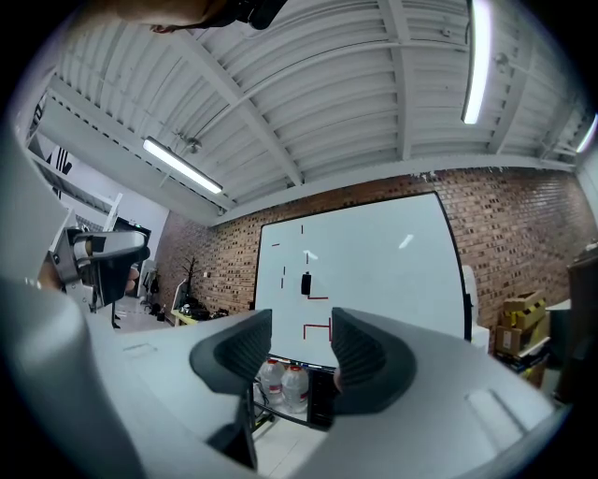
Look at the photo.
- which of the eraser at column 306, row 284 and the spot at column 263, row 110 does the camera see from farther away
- the spot at column 263, row 110
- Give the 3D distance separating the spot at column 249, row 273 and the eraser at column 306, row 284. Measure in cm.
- about 139.6 centimeters
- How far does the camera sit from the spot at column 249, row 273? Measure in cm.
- about 191.7 centimeters
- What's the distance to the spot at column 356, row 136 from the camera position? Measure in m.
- about 1.445 meters
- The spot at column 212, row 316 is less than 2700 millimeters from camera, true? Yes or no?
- yes
